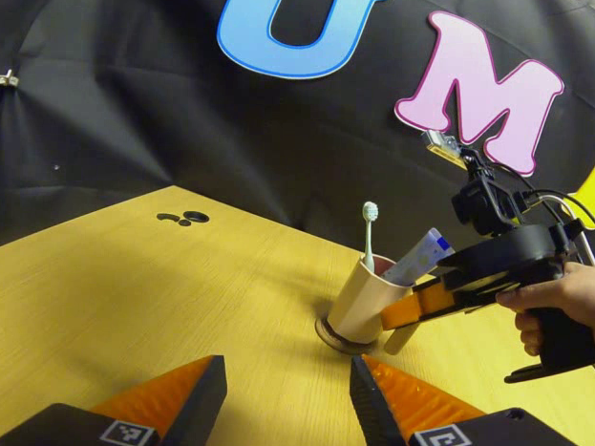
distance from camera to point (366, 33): 0.473 metres
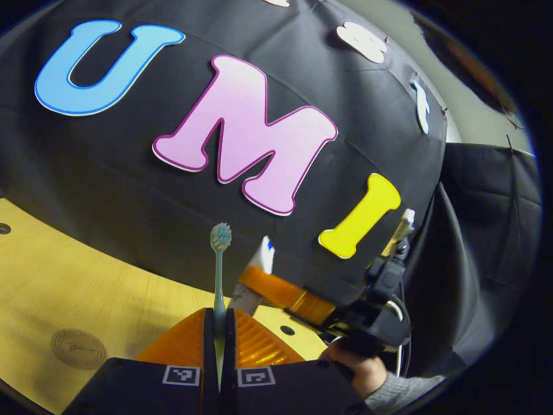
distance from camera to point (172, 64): 0.306 metres
